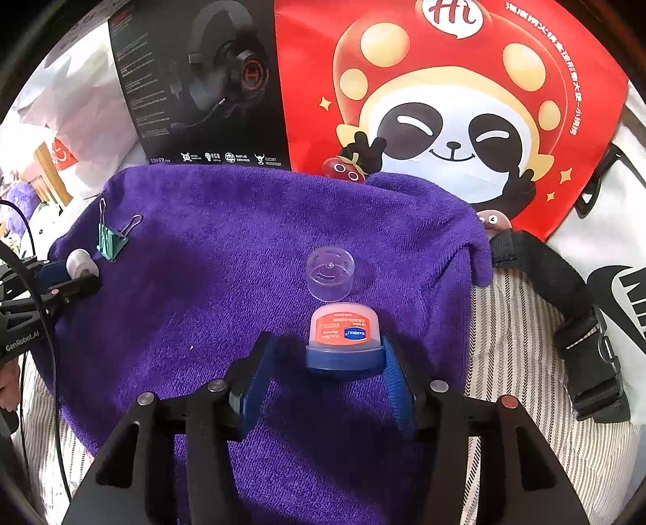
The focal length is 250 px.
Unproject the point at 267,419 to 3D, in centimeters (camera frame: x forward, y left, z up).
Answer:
(10.4, 3.0, -7.1)

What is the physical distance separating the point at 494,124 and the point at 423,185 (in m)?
0.062

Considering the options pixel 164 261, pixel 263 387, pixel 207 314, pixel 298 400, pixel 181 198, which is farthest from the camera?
pixel 181 198

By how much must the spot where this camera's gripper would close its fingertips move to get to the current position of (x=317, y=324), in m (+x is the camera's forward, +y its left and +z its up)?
(-0.017, 0.006, 0.014)

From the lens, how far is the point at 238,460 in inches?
3.58

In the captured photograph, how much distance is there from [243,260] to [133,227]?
0.138 m

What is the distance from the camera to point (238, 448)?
0.094 metres

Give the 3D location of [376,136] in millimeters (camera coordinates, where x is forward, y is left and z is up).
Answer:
(135, -29, 85)

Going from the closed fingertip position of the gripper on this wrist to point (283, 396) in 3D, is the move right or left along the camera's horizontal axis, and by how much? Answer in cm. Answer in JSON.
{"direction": "left", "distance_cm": 2.3}

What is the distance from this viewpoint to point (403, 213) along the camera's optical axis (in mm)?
138

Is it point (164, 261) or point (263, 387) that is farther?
point (164, 261)

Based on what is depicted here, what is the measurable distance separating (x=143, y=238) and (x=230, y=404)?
18.5 cm

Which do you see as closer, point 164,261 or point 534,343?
point 534,343

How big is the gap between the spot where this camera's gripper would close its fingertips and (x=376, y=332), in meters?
0.030

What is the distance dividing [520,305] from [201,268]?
229mm

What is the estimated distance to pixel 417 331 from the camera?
126mm

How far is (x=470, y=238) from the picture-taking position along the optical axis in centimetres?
11.7

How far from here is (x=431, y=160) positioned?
0.134m

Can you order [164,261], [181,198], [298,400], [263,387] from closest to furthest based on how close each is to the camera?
[263,387]
[298,400]
[164,261]
[181,198]

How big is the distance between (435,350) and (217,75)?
242 millimetres

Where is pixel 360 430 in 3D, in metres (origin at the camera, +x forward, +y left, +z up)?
(0.101, -0.015, -0.074)

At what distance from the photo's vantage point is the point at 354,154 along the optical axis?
0.150m

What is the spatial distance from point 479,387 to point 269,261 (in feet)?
0.492

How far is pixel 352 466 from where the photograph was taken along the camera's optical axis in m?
0.091

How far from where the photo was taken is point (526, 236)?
0.139 metres

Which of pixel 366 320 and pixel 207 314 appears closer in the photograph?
pixel 366 320

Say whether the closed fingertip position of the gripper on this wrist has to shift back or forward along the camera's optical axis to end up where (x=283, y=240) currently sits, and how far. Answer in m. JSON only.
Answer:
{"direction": "forward", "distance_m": 0.034}
